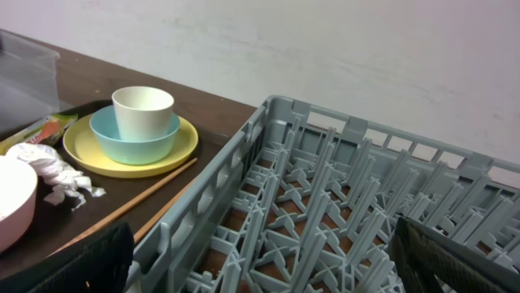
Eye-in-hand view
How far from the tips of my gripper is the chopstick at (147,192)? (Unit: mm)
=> Roughly 267 millimetres
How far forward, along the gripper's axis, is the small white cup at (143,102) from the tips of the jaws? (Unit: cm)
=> Roughly 28.7 centimetres
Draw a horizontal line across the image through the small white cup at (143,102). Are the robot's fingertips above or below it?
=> Below
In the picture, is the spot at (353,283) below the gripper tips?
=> Yes
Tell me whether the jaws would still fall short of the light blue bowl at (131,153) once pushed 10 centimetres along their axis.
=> Yes
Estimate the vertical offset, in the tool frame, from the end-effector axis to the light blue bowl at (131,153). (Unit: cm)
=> Down: 8.1 centimetres
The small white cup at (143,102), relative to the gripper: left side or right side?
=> Left
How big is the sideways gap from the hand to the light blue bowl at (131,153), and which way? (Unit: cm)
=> Left: 16.7 centimetres
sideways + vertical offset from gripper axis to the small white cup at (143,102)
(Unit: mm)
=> Left: 162 millimetres; down: 28 millimetres
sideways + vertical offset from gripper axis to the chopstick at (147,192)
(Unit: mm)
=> Left: 137 millimetres; down: 116 millimetres
